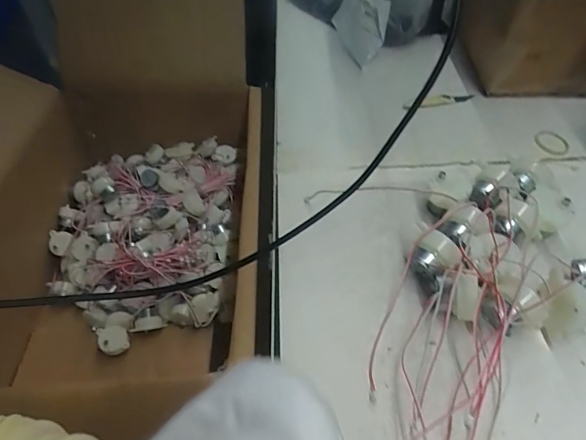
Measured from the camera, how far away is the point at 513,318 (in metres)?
0.25

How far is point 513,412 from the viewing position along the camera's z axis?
0.24 meters

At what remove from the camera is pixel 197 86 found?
0.60 meters

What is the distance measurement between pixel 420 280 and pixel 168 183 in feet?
1.34

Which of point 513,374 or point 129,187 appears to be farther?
point 129,187

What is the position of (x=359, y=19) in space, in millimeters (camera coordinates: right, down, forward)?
(78, -235, 486)

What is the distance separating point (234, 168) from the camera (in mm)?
627

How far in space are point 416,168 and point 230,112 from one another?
1.351ft

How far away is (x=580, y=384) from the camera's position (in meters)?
0.25

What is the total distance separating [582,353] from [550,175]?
0.14m

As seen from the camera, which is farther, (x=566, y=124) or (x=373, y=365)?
(x=566, y=124)

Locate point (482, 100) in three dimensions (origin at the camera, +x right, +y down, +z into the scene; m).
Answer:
(0.194, -0.122, 0.424)

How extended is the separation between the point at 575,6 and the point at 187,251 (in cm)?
46.0

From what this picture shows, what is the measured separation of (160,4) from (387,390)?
2.088ft

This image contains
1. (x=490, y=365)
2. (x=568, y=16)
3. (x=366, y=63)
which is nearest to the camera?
(x=490, y=365)

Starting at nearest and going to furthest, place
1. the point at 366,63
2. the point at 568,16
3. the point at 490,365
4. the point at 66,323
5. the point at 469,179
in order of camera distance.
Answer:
the point at 490,365 < the point at 469,179 < the point at 568,16 < the point at 366,63 < the point at 66,323

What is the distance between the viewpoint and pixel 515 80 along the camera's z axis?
0.41 m

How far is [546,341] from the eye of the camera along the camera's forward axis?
10.32 inches

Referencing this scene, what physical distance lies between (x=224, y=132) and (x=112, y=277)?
340 mm

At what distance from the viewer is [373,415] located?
239 mm

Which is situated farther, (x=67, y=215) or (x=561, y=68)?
(x=67, y=215)

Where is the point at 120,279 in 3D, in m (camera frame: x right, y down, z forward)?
(-0.211, 0.073, 0.508)

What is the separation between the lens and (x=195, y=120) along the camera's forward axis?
27.06 inches
